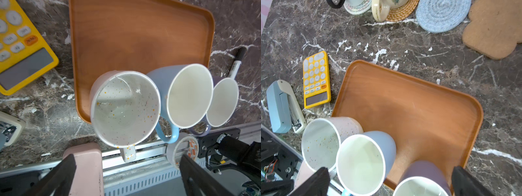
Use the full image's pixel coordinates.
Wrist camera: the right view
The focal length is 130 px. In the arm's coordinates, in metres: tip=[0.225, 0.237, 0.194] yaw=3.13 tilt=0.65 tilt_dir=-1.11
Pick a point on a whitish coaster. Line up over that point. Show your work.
Whitish coaster: at (364, 6)
Going straight down, the gripper lands at: (416, 135)
Gap right in the picture ≈ -0.125 m
Gap up in the picture ≈ 0.301 m
Picture right, in the arm's axes = (cos(yaw), sin(yaw)) = (cos(3.13), sin(3.13)) = (-1.000, 0.012)
Picture up, in the arm's axes = (-sin(yaw), cos(yaw)) = (-0.012, -1.000)
Move = gap right × picture right + gap up × picture up = -0.125 × (-1.000, 0.012) + 0.301 × (-0.012, -1.000) = (0.121, -0.302) m
Target = tip + move = (0.225, 0.237) + (0.121, -0.302) = (0.346, -0.065) m
Distance to move = √(0.121² + (-0.302)²) = 0.325 m
Lined up already (within 0.02 m)? 0.325 ≥ 0.02, so no
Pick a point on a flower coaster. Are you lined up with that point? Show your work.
Flower coaster: at (500, 22)
Going straight down, the gripper lands at: (416, 135)
Gap right in the picture ≈ 0.157 m
Gap up in the picture ≈ 0.199 m
Picture right, in the arm's axes = (cos(yaw), sin(yaw)) = (cos(3.13), sin(3.13)) = (-1.000, 0.012)
Picture up, in the arm's axes = (-sin(yaw), cos(yaw)) = (-0.012, -1.000)
Move = gap right × picture right + gap up × picture up = 0.157 × (-1.000, 0.012) + 0.199 × (-0.012, -1.000) = (-0.159, -0.197) m
Target = tip + move = (0.225, 0.237) + (-0.159, -0.197) = (0.066, 0.040) m
Distance to move = √((-0.159)² + (-0.197)²) = 0.253 m
Lined up (within 0.02 m)? 0.253 ≥ 0.02, so no
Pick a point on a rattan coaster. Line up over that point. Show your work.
Rattan coaster: at (407, 10)
Going straight down, the gripper lands at: (416, 135)
Gap right in the picture ≈ -0.015 m
Gap up in the picture ≈ 0.264 m
Picture right, in the arm's axes = (cos(yaw), sin(yaw)) = (cos(3.13), sin(3.13)) = (-1.000, 0.012)
Picture up, in the arm's axes = (-sin(yaw), cos(yaw)) = (-0.012, -1.000)
Move = gap right × picture right + gap up × picture up = -0.015 × (-1.000, 0.012) + 0.264 × (-0.012, -1.000) = (0.012, -0.264) m
Target = tip + move = (0.225, 0.237) + (0.012, -0.264) = (0.237, -0.027) m
Distance to move = √(0.012² + (-0.264)²) = 0.264 m
Lined up already (within 0.02 m)? 0.264 ≥ 0.02, so no
